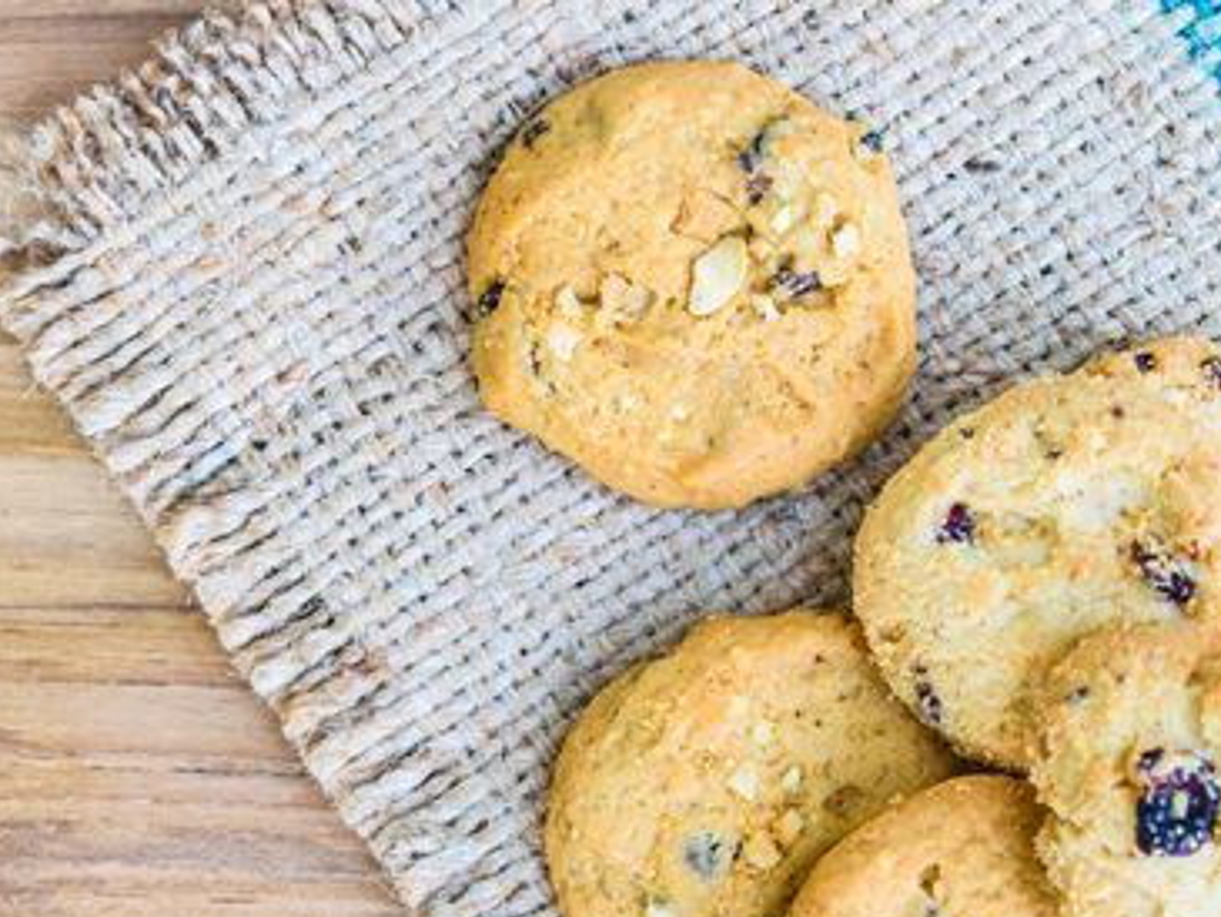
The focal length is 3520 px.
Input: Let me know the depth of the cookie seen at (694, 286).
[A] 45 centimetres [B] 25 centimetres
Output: [A]
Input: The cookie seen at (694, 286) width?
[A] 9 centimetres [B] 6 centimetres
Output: [B]
